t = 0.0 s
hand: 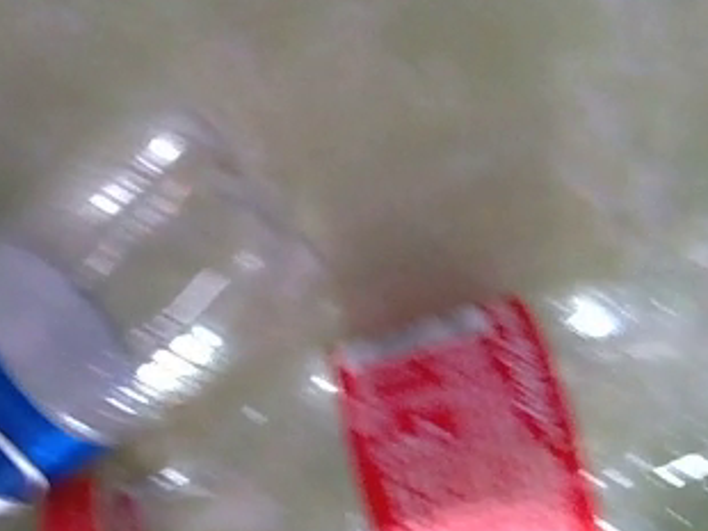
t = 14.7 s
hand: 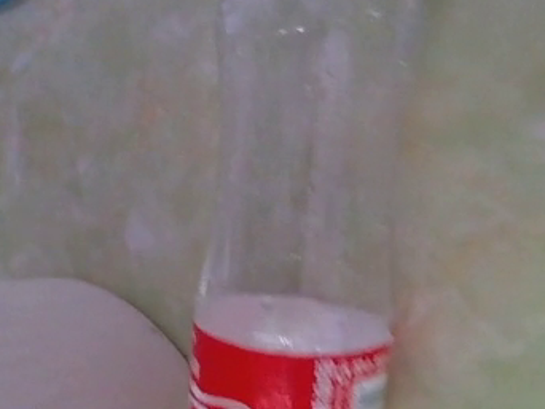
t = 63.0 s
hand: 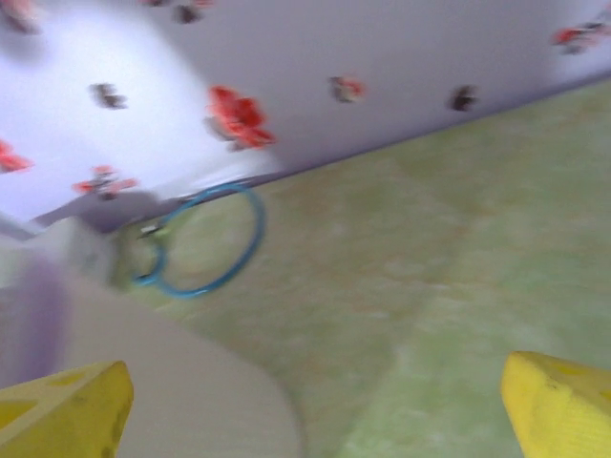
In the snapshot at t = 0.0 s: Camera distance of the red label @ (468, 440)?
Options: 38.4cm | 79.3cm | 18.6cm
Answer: 18.6cm
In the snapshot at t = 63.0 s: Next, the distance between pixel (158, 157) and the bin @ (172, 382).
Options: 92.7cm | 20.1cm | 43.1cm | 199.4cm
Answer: 43.1cm
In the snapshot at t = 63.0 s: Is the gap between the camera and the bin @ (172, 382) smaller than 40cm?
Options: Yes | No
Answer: Yes
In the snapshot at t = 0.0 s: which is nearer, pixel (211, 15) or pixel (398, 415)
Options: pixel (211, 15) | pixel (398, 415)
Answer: pixel (398, 415)
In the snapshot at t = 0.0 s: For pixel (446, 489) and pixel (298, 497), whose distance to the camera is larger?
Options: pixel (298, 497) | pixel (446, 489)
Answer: pixel (298, 497)
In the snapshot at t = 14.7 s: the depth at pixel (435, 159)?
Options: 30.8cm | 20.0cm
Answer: 20.0cm
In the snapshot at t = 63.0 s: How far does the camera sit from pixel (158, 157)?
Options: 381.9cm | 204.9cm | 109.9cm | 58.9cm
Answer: 58.9cm
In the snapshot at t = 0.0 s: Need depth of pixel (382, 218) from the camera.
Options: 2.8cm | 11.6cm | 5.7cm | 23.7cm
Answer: 23.7cm
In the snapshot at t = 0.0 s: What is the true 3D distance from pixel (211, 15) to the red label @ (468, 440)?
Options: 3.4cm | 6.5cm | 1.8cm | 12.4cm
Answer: 12.4cm
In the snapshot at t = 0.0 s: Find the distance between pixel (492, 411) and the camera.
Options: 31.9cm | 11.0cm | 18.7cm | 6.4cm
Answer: 18.7cm
